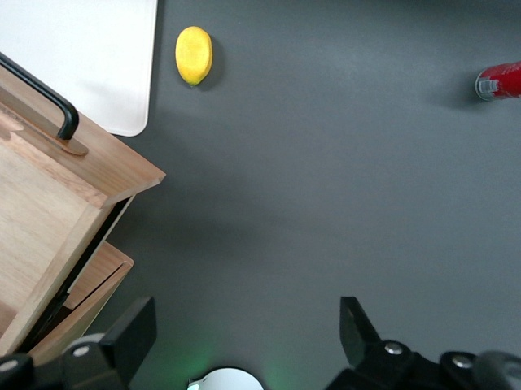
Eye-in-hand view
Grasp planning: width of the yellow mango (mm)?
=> 57
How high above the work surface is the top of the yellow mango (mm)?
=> 42
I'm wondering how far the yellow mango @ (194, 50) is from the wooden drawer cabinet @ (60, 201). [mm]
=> 288
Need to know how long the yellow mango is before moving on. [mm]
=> 86
